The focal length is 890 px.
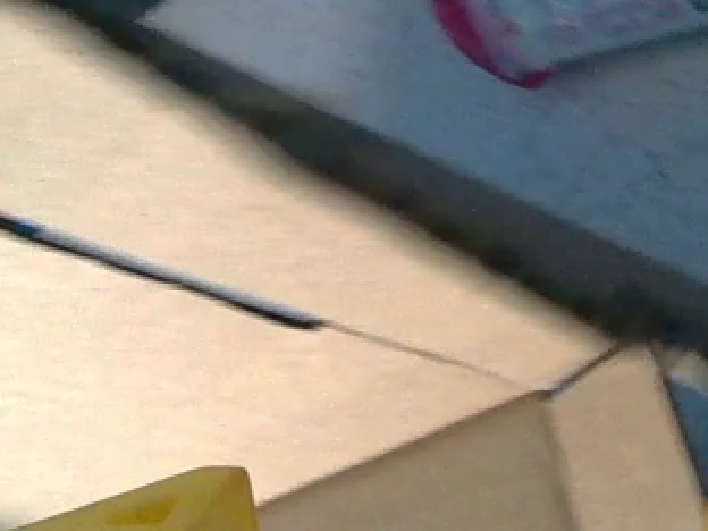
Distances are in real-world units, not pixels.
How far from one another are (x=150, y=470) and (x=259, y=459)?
2.8 centimetres

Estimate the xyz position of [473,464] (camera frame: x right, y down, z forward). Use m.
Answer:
(0.025, 0.040, 0.184)

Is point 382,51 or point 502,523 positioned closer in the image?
point 502,523

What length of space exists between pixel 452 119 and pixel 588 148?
0.281 feet

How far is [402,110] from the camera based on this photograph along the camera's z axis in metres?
0.455

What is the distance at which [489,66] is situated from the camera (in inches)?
13.85

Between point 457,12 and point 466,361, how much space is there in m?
0.202

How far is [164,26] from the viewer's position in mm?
679

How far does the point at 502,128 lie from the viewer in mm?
400

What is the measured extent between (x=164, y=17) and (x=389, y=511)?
1.826 feet

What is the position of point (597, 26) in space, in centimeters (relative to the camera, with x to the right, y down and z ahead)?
(9.0, -8.9, 31.6)

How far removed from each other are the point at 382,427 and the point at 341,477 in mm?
29

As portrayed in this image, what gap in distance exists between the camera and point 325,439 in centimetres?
20.2

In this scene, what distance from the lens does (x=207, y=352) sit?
16.9cm

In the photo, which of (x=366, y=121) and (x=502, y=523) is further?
(x=366, y=121)

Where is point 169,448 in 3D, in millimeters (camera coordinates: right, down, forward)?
(-41, 41, 211)

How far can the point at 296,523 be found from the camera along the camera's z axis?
0.230m

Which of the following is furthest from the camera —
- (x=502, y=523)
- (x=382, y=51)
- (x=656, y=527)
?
(x=382, y=51)

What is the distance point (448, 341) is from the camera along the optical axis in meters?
0.156

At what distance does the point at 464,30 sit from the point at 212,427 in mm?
199

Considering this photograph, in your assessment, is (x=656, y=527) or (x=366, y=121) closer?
(x=656, y=527)

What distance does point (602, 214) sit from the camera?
1.156 feet

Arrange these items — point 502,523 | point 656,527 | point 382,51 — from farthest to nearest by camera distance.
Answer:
point 382,51
point 502,523
point 656,527
